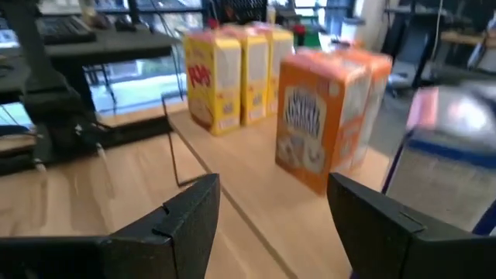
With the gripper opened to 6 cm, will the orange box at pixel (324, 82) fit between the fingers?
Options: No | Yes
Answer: No
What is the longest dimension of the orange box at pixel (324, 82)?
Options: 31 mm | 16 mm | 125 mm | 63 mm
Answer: 125 mm
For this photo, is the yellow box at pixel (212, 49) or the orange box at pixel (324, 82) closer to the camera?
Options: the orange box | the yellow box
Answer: the orange box
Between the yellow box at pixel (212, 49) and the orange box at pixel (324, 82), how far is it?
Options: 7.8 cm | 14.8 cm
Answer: 14.8 cm
